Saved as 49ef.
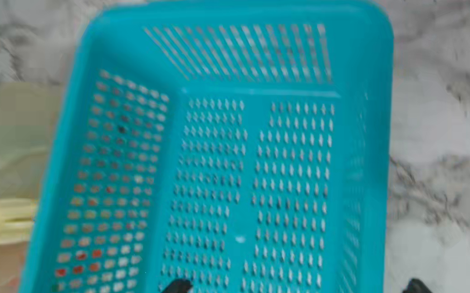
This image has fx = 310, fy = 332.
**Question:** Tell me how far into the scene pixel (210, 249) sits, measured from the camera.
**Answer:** 0.325 m

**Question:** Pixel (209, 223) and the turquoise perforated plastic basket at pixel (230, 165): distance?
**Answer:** 0.059 m

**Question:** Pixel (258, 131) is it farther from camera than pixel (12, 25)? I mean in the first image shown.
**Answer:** no

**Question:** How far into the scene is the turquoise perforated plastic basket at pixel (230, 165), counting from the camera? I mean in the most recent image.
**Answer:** 0.332 m

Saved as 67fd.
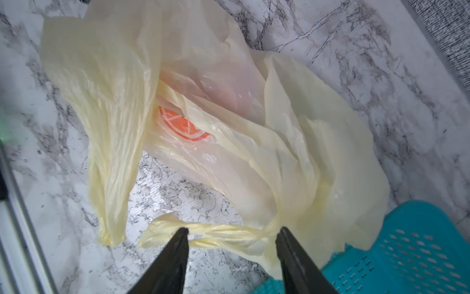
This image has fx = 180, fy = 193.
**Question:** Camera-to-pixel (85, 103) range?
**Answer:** 0.125 m

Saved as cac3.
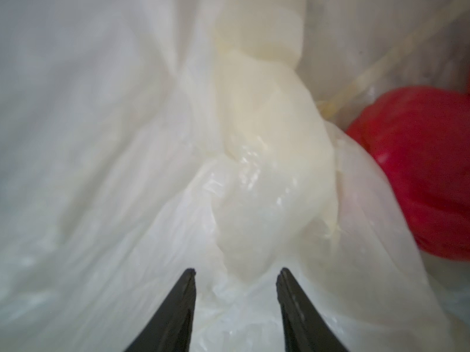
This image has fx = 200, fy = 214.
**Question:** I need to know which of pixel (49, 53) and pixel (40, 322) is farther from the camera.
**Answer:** pixel (40, 322)

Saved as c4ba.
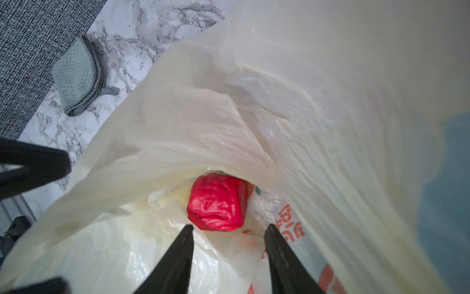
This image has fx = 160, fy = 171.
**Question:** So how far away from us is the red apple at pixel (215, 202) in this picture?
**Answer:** 0.179 m

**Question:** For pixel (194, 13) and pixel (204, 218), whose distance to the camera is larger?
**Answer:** pixel (194, 13)

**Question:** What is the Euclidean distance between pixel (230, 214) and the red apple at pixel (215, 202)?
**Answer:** 0.019 m

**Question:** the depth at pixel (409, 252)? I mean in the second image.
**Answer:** 0.230 m

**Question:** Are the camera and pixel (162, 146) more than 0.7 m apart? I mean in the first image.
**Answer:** no

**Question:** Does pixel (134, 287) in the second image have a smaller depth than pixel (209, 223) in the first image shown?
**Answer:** yes

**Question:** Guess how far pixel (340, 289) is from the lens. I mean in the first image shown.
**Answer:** 0.245 m

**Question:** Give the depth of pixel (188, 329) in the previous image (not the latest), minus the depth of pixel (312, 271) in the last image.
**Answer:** -0.042 m

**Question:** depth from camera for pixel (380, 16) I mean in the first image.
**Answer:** 0.193 m

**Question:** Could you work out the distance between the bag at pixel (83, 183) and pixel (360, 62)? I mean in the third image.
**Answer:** 0.241 m

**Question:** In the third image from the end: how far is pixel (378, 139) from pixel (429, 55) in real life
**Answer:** 0.187 m

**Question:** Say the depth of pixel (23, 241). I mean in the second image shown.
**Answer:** 0.257 m

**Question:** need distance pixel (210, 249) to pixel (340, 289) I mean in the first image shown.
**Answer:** 0.137 m

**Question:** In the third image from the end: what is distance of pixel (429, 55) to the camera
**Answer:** 0.323 m

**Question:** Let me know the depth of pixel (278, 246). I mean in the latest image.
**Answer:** 0.075 m

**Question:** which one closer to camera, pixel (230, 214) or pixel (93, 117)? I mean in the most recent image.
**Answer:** pixel (230, 214)

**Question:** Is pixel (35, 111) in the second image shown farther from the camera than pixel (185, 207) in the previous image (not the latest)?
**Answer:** yes

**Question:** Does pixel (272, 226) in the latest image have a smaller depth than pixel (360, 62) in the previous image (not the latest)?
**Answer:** yes

